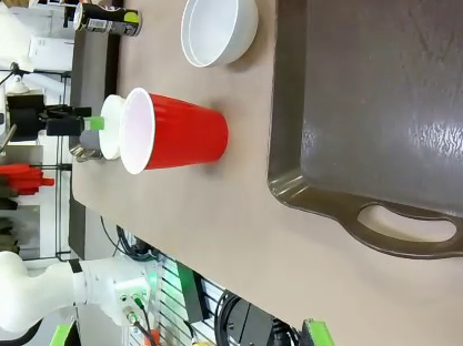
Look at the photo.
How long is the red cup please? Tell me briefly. Best guess, 5.0 inches.
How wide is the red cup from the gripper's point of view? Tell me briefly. Around 3.0 inches across.
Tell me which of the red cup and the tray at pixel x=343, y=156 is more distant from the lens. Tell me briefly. Looks like the red cup.
